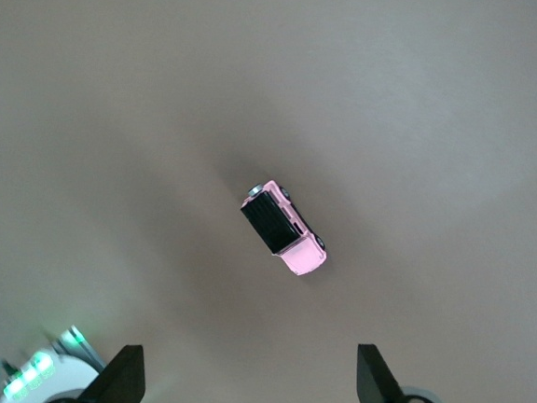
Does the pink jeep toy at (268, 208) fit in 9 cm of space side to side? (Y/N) Y
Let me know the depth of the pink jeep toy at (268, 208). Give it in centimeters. 43.0
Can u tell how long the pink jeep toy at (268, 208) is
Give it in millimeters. 127
